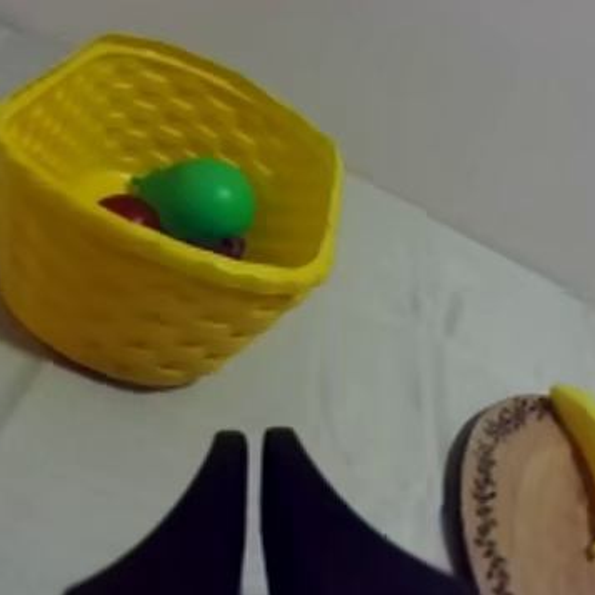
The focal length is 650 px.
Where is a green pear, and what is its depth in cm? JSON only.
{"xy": [202, 199], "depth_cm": 40.6}
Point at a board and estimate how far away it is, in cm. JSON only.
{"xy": [545, 529], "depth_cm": 37.1}
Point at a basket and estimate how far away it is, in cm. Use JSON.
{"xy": [115, 289], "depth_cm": 28.8}
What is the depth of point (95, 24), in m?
0.620
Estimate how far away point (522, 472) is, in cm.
40.2
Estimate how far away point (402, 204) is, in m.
0.670
